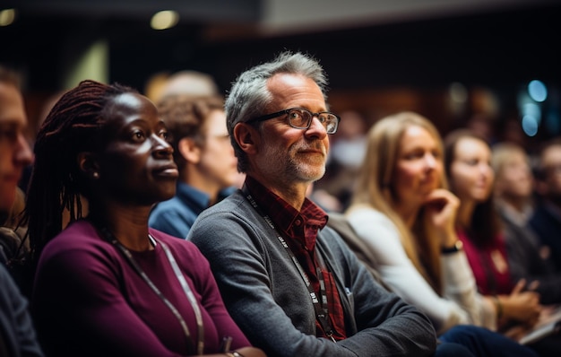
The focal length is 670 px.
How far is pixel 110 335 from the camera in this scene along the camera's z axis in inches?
52.9

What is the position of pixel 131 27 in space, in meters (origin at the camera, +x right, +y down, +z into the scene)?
(-1.58, -1.59, 7.04)

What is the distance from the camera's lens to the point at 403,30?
6.70 metres

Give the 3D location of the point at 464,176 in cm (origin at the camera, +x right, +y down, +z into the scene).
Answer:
(99, -1, 358)

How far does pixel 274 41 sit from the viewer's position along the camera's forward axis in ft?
23.4

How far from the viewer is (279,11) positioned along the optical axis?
666 centimetres

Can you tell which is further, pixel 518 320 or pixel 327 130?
pixel 518 320

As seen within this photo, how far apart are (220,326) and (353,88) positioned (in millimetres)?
6016

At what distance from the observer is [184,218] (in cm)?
249

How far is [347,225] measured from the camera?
2.68 meters

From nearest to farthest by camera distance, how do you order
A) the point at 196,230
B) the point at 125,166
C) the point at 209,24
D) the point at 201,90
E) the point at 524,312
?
the point at 125,166
the point at 196,230
the point at 524,312
the point at 201,90
the point at 209,24

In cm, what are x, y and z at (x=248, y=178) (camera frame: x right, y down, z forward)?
(-10, 0, 208)

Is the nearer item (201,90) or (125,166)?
(125,166)

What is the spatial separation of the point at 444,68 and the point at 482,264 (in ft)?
11.9

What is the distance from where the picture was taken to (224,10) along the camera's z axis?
6434 millimetres

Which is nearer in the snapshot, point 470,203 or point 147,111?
point 147,111

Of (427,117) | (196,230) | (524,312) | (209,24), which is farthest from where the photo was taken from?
(427,117)

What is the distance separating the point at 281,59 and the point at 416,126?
1.13 meters

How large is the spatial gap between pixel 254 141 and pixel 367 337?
0.68 meters

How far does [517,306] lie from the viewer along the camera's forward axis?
3219 millimetres

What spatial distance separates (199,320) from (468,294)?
1671mm

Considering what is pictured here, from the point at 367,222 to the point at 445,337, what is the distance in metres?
0.66

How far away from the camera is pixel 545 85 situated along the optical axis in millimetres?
7883
